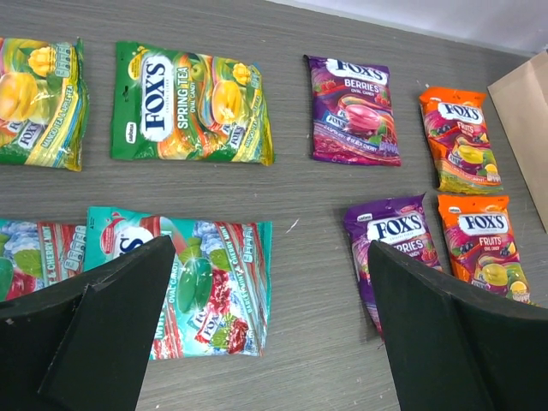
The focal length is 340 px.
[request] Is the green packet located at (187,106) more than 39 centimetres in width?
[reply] No
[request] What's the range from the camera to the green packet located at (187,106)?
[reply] 35.3 centimetres
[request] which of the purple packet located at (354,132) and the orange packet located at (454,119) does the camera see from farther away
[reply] The orange packet
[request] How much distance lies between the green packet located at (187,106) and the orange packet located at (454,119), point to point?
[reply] 40.2 centimetres
